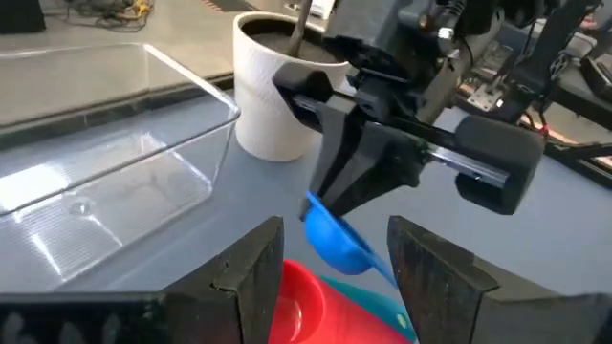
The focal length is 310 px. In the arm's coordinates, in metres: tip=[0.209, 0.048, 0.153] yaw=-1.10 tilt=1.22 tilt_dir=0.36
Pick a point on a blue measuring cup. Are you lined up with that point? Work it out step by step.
Blue measuring cup: at (334, 242)
Where the gripper would land if it went straight down: below the image
Gap right in the image: about 0.021 m
Gap up in the image: about 0.039 m
Image right, in the arm's axes = (cos(yaw), sin(yaw)) = (cos(-1.10), sin(-1.10)) = (0.454, -0.891)
Image up, in the arm's axes = (-sin(yaw), cos(yaw)) = (0.891, 0.454)
Move = gap right * image right + gap up * image up = 0.021 * (0.454, -0.891) + 0.039 * (0.891, 0.454) = (0.044, -0.001) m
New position = tip + move = (0.209, 0.048) + (0.044, -0.001) = (0.253, 0.047) m
Length of the move = sqrt(0.044^2 + (-0.001)^2) = 0.044 m
Lined up (within 0.02 m)? 0.044 >= 0.02, so no
